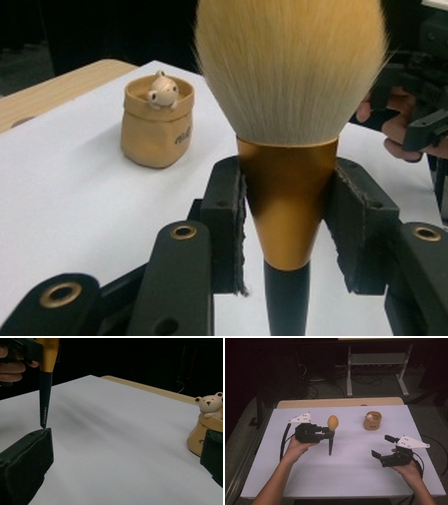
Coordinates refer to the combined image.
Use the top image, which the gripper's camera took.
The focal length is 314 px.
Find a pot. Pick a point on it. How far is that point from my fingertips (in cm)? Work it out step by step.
Where the fingertips would meet: at (284, 183), depth ~ 11.4 cm
Pot: at (155, 123), depth ~ 31.6 cm
Ahead = object depth - fingertip depth = 31.6 - 11.4 = 20.2 cm
Right of the fingertips ~ -11.2 cm
Down from the fingertips ~ -4.8 cm
Total distance = sqrt(ahead**2 + right**2 + down**2) = sqrt(20.2**2 + (-11.2)**2 + (-4.8)**2) = 23.6 cm
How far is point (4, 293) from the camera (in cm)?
21.7
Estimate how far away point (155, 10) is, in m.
1.26
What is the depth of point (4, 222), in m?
0.26
